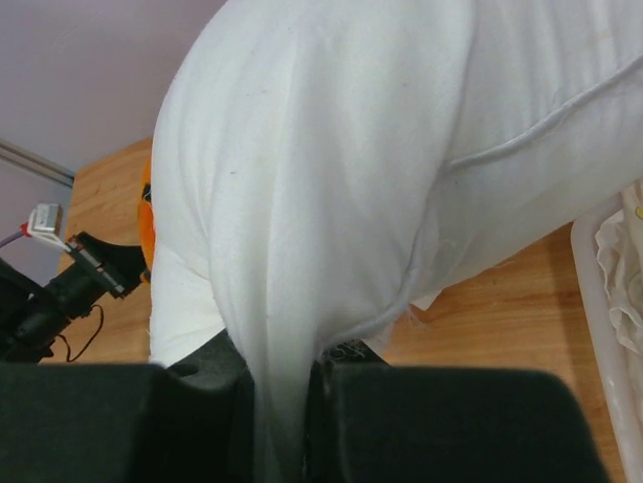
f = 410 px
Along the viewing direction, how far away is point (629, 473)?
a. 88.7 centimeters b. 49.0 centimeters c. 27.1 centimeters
c.
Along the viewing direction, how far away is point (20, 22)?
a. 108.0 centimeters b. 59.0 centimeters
b.
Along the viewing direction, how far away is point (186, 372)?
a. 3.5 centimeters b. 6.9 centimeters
b.
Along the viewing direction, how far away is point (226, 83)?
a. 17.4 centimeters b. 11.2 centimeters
b.
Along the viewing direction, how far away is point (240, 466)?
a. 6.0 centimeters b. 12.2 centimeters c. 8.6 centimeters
a.
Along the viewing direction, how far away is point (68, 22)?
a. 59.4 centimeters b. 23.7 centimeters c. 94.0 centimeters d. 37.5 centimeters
a.
